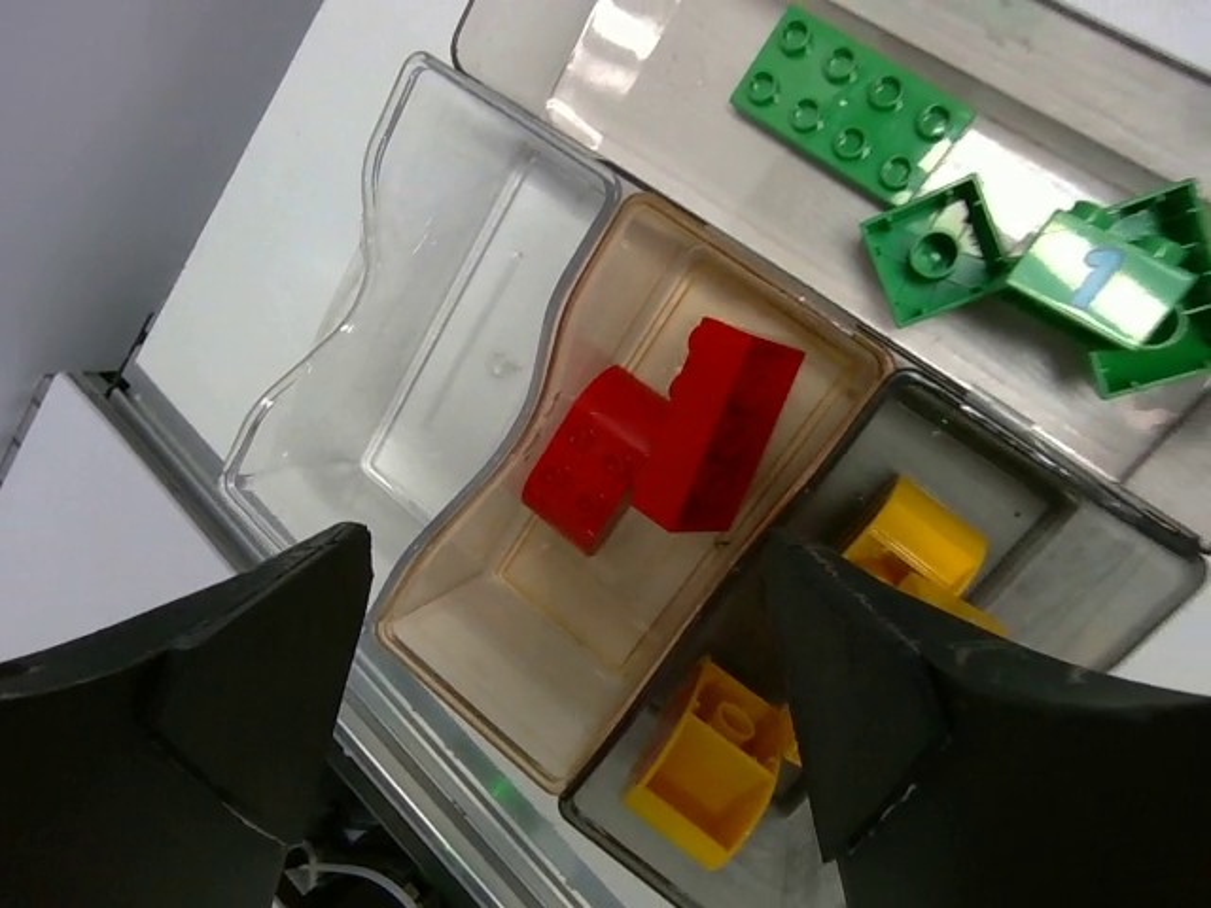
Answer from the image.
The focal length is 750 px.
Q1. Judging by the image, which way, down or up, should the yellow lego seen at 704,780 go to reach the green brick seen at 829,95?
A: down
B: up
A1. B

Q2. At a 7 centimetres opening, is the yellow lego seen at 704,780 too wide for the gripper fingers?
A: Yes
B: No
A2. B

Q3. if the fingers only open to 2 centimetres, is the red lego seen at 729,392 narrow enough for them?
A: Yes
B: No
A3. B

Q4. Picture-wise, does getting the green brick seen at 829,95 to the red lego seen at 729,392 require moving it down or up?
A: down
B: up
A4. A

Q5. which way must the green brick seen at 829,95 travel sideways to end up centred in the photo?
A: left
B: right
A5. A

